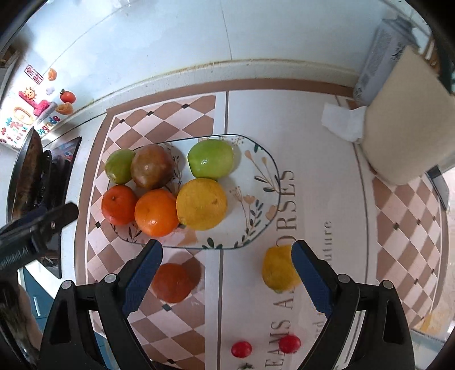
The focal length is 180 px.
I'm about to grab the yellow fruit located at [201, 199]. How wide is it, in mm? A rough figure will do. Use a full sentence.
Measured across, the yellow fruit located at [201, 199] comes to 57 millimeters.

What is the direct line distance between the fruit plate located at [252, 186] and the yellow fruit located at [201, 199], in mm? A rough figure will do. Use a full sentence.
The 3D distance between the fruit plate located at [252, 186] and the yellow fruit located at [201, 199] comes to 83 millimeters.

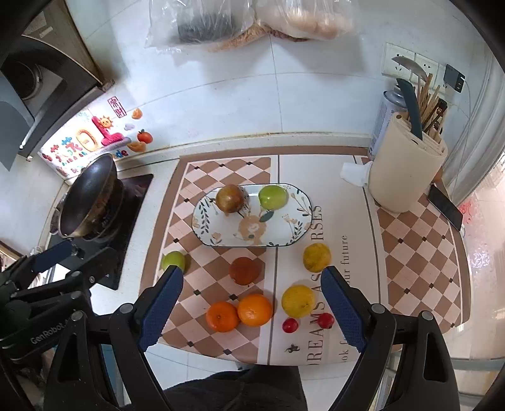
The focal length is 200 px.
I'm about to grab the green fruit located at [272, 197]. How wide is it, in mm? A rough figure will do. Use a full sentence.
Measured across, the green fruit located at [272, 197] comes to 65 millimeters.

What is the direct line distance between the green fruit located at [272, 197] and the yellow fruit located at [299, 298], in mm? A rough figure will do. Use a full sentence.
The 3D distance between the green fruit located at [272, 197] and the yellow fruit located at [299, 298] comes to 215 millimeters.

